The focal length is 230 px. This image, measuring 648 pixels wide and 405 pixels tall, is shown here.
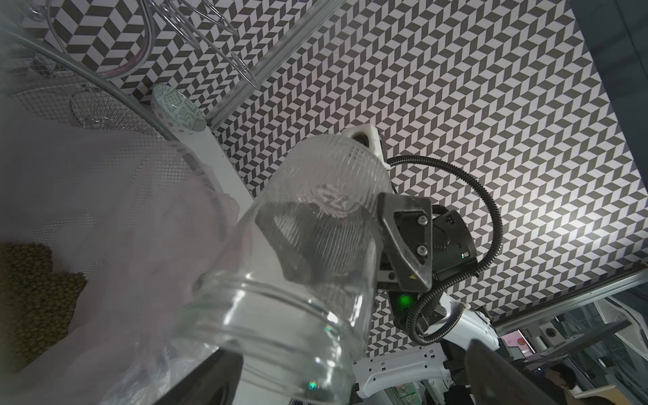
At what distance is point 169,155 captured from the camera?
0.213m

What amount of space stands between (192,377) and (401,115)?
67.9cm

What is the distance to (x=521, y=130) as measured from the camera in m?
0.578

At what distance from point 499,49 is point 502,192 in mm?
333

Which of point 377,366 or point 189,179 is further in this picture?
point 377,366

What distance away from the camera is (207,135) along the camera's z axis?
686 millimetres

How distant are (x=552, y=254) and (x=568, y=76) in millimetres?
428

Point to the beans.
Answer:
[30, 290]

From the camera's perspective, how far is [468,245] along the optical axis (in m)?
0.238

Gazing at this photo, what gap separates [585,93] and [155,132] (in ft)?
2.744

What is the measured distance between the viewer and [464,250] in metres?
0.239

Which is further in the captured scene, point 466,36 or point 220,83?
point 220,83

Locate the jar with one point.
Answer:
(297, 280)

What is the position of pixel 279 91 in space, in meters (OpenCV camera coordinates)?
(-0.186, -0.351, 0.685)

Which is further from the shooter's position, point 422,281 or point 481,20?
point 481,20

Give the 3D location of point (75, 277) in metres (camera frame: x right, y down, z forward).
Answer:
(-0.293, 0.064, 0.248)

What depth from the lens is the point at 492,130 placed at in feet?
1.946

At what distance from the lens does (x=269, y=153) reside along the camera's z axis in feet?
2.433

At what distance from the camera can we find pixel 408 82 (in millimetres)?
610
